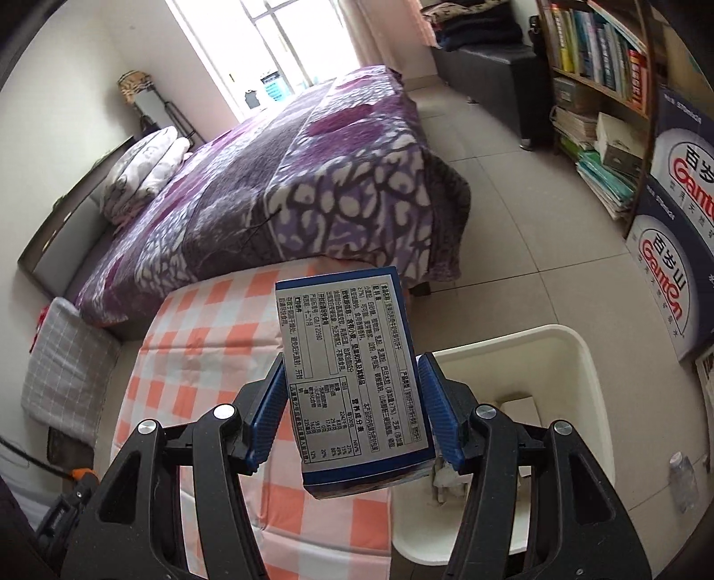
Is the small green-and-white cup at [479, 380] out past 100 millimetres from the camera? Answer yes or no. I can't spot any small green-and-white cup.
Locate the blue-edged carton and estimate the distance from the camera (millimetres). [354, 379], 105 millimetres
